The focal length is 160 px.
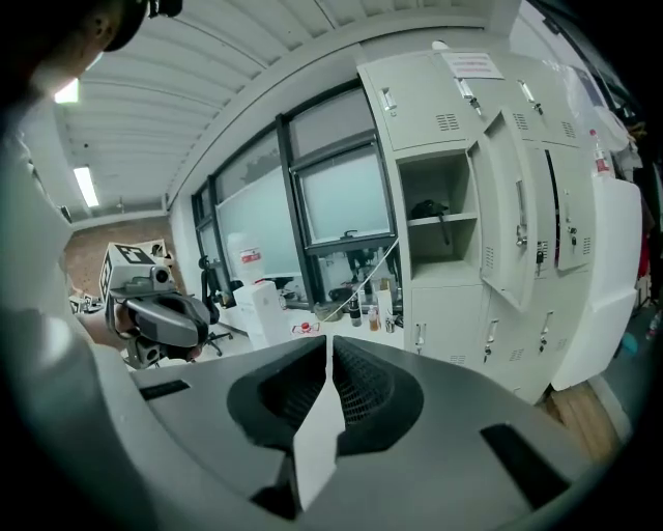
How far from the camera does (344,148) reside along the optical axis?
3.741 feet

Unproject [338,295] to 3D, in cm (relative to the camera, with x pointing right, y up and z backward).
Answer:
(6.4, -34.2, -167.1)

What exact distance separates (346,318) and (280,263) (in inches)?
41.46

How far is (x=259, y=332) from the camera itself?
4.240 feet

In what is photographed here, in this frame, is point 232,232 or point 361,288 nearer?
point 361,288

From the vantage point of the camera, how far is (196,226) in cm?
283.3

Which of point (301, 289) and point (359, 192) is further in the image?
point (301, 289)

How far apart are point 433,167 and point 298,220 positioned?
4.068ft

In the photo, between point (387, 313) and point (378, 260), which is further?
point (378, 260)

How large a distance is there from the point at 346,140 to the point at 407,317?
4.474ft

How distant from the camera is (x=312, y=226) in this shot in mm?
1553

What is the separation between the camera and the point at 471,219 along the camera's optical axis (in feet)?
1.528

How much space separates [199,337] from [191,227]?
4138mm

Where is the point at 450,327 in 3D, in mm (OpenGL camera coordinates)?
(448, -242, -489)

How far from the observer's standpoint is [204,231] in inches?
108.76

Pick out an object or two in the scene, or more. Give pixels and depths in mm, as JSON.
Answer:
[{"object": "umbrella", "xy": [434, 212], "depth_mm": 493}]

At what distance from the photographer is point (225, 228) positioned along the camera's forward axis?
7.731 ft

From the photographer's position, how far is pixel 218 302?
251.9 cm
